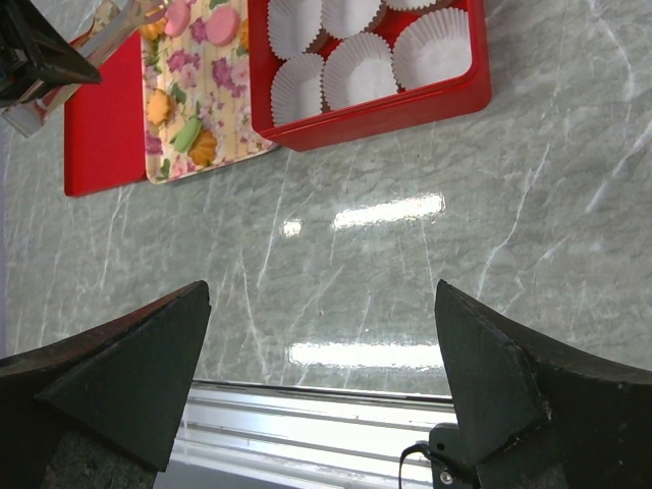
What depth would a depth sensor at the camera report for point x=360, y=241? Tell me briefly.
It's 377 mm away.
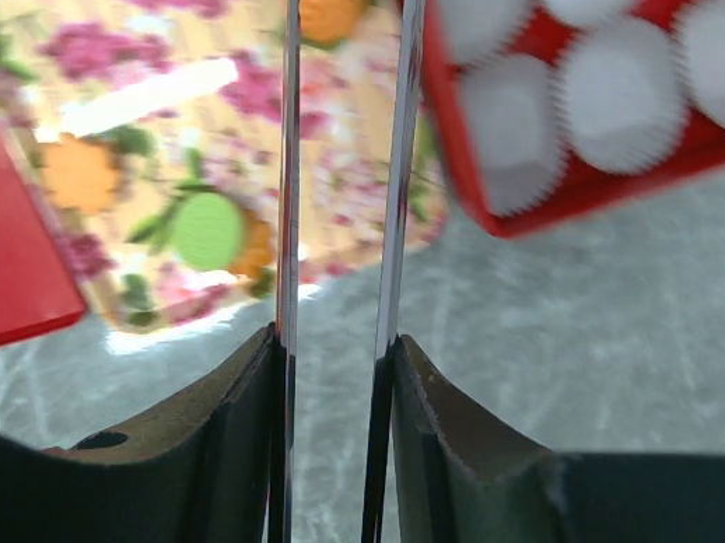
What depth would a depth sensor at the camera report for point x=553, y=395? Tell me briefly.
It's 374 mm away.
